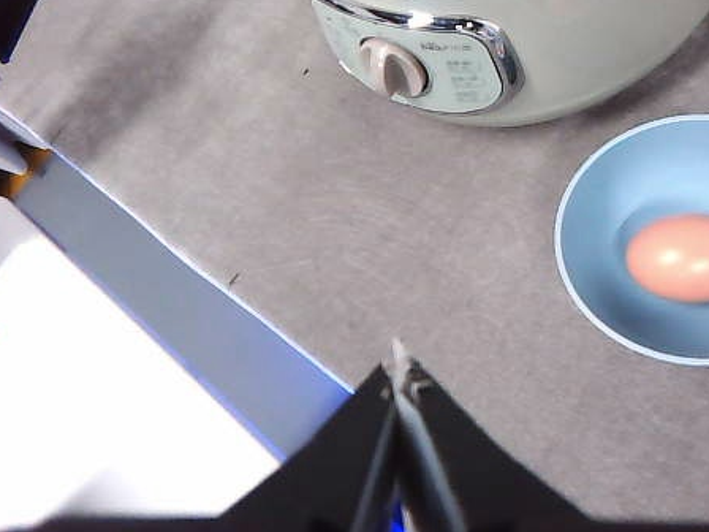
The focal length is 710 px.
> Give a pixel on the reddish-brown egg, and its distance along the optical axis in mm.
(695, 257), 323 millimetres
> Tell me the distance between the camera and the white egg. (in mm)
I can't answer that: there isn't a white egg in the photo.
